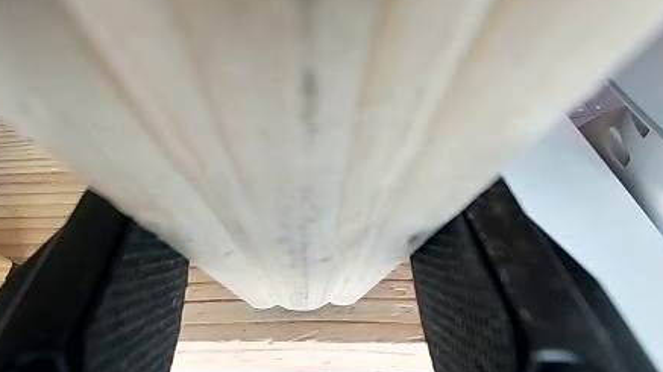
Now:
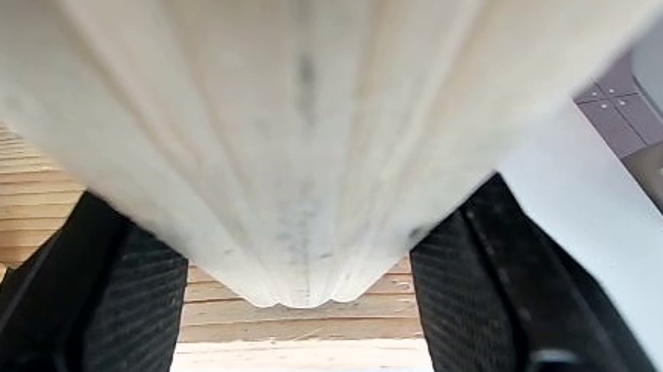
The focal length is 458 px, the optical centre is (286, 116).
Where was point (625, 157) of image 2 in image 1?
[582, 127]
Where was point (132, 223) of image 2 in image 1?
on the gripper
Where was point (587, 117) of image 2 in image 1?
hidden
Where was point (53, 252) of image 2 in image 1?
on the gripper
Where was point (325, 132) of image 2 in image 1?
moved
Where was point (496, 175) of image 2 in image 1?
on the gripper
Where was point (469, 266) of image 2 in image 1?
on the gripper
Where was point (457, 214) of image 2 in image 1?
on the gripper
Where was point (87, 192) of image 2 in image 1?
on the gripper
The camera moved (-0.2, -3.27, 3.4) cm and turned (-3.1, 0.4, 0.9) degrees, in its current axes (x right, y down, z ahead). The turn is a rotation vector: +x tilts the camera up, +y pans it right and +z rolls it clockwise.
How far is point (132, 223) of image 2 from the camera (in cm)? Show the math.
Match in image 1: it moves with the camera, so can't triangulate
Depth by eye ≈ 6.3 cm
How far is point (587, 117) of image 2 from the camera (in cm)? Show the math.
Match in image 1: hidden, so can't triangulate
Depth by eye ≈ 23.6 cm
